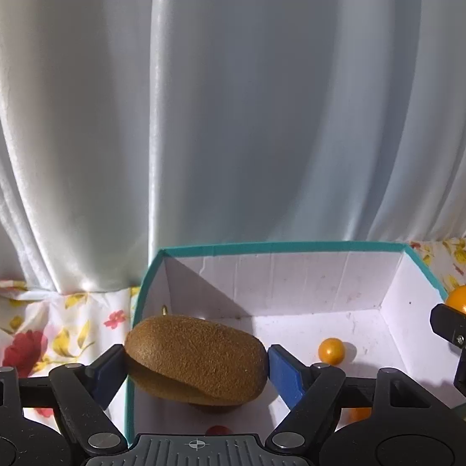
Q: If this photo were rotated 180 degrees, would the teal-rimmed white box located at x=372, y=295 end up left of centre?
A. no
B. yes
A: B
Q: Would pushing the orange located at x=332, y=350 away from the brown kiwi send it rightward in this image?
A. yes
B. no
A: A
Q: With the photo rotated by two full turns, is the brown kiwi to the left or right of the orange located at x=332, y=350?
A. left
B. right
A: A
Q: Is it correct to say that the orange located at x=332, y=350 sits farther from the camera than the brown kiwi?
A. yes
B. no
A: A
